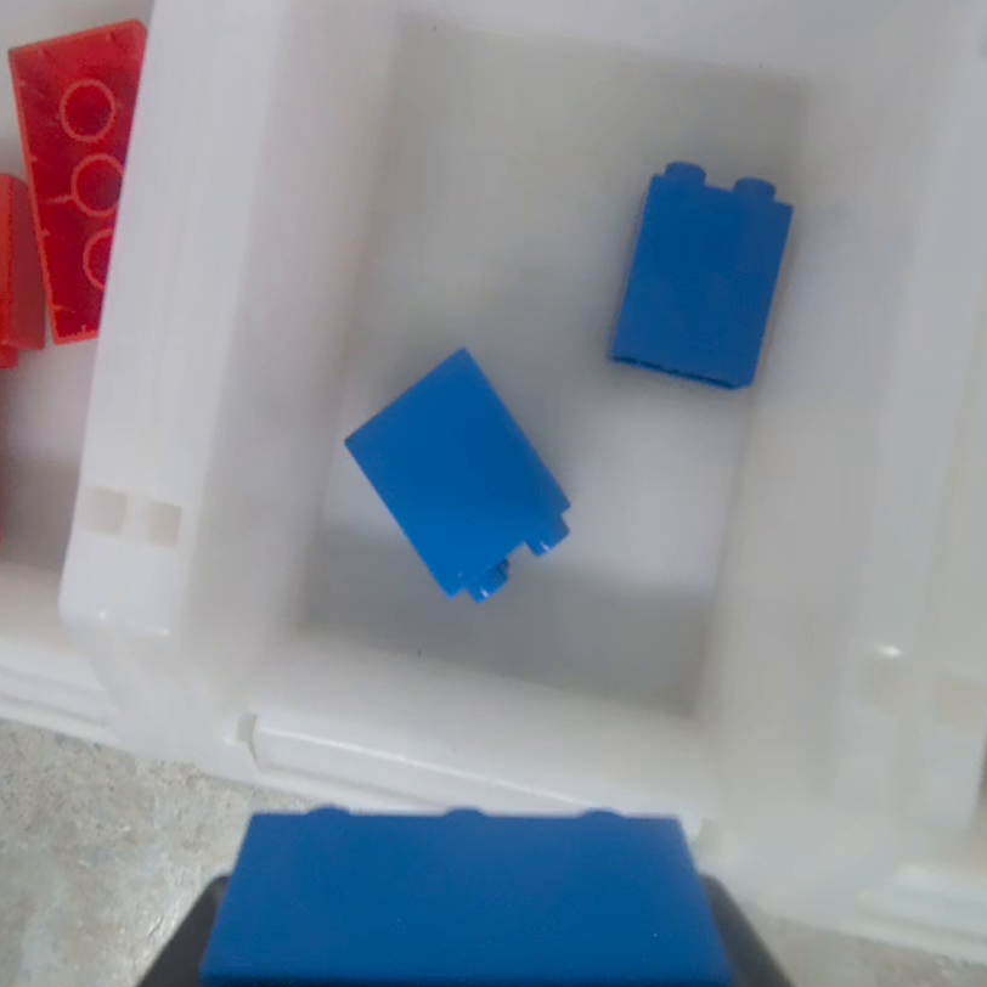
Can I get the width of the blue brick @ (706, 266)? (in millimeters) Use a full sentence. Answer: The breadth of the blue brick @ (706, 266) is about 31mm.
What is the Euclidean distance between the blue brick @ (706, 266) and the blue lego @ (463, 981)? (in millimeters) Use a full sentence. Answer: The blue brick @ (706, 266) and the blue lego @ (463, 981) sit about 149mm from each other.
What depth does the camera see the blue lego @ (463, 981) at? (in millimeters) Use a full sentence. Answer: The blue lego @ (463, 981) has a depth from the camera of 64mm.
